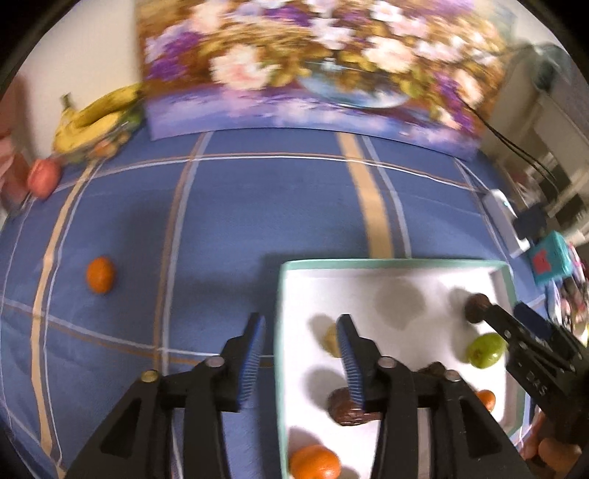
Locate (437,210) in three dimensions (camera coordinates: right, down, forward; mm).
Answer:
(187, -65, 256)

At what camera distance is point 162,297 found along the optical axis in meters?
0.18

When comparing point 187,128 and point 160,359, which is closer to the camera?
point 160,359

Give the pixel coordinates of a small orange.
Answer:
[99,274]

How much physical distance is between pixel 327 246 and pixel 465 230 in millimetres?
212

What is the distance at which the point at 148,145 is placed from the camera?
261mm

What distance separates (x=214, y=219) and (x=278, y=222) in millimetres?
65

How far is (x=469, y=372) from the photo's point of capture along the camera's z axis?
17.4cm

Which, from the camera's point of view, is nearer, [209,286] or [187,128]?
[209,286]

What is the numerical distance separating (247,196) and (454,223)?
0.27m

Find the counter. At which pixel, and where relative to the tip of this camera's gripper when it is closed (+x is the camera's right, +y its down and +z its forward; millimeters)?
(258,221), offset (-39, -72, 89)

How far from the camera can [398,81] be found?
22.5cm

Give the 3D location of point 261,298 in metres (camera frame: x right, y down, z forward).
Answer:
(-0.031, 0.034, 0.191)

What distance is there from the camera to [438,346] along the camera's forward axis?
0.18m

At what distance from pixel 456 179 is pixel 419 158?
7.8 centimetres

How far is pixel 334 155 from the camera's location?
0.27 metres

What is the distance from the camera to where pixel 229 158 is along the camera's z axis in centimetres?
25.4

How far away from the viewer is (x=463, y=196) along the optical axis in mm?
284

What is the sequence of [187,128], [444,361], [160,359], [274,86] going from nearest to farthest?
[160,359] < [444,361] < [274,86] < [187,128]

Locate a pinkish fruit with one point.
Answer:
(44,177)
